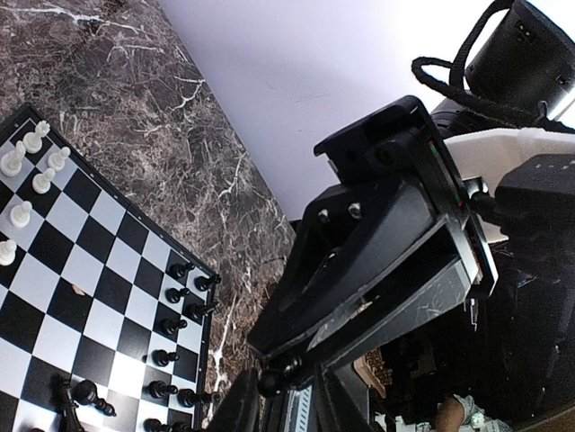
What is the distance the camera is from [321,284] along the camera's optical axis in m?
0.10

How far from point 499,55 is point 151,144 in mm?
371

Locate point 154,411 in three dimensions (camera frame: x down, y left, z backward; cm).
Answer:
(16.1, 10.4, -20.7)

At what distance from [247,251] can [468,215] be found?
0.41 m

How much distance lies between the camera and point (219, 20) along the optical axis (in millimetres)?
564

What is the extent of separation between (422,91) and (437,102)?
39mm

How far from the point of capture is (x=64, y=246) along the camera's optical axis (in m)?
0.20

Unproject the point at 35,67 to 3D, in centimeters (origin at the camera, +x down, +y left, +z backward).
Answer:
(-15.1, 24.6, -21.6)

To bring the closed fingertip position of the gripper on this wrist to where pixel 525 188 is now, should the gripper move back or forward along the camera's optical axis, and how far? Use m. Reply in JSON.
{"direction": "back", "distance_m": 0.026}

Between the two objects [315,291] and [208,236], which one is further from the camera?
[208,236]

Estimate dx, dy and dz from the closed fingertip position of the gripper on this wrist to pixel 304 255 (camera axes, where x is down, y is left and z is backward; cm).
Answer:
(-3.8, -0.8, -3.6)

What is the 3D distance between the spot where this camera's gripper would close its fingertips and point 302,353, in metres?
0.01

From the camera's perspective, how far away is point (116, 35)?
0.35 meters

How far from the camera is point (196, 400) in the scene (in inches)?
9.21

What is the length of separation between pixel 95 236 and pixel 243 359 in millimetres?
248

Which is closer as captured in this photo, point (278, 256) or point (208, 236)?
point (208, 236)

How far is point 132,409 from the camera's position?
19.1 cm

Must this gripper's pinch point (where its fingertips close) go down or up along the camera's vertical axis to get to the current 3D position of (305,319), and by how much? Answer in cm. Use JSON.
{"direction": "up", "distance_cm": 2.2}

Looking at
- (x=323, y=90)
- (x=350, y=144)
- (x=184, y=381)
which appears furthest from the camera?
(x=323, y=90)

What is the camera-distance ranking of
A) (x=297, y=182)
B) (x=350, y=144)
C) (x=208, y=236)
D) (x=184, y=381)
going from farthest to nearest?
(x=297, y=182)
(x=208, y=236)
(x=184, y=381)
(x=350, y=144)

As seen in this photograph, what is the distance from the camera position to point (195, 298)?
0.32 meters

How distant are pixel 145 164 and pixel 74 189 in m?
0.13

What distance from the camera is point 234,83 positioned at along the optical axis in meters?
0.64

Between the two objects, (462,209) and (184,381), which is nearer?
(462,209)

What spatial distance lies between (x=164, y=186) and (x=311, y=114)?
1.351 feet

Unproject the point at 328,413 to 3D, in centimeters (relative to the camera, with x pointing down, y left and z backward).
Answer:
(4.8, -1.2, -6.4)

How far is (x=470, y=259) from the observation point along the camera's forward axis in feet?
0.35
